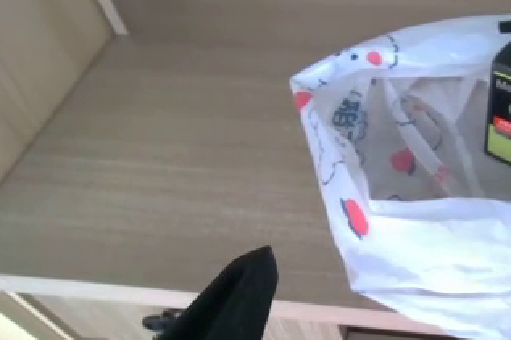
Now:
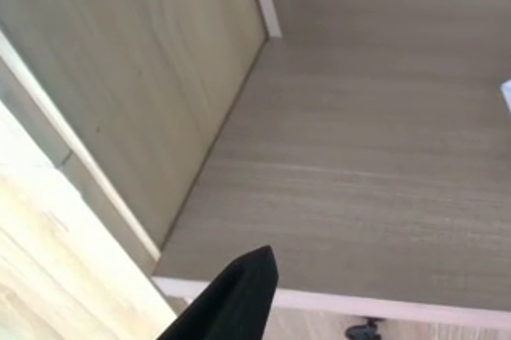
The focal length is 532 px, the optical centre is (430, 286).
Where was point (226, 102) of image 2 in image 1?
[53, 99]
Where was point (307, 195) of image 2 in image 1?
[112, 189]
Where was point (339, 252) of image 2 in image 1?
[129, 243]
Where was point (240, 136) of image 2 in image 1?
[63, 132]
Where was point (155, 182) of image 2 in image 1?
out of view
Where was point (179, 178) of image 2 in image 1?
out of view
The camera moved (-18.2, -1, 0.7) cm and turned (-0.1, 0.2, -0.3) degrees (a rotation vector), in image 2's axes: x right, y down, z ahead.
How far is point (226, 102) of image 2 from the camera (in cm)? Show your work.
Same point in image 1: (53, 99)
Lens distortion: too large to triangulate
Depth ≈ 52.9 cm
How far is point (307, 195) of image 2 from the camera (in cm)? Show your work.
Same point in image 1: (112, 189)
Lens distortion: small
Corrected for the turn = (112, 189) rotated by (0.1, -0.2, 0.3) degrees = (110, 186)
Disparity in x = 110 - 307 = -197 px
Pixels from centre = 110 - 430 = -320 px
Depth = (focal length × move right - pixels from centre × move ahead) / disparity = (532 × (-18.2) - (-320) × 0.7) / (-197) = (-9682.4 - (-224)) / (-197) = -9458.4 / (-197) = 48.0 cm
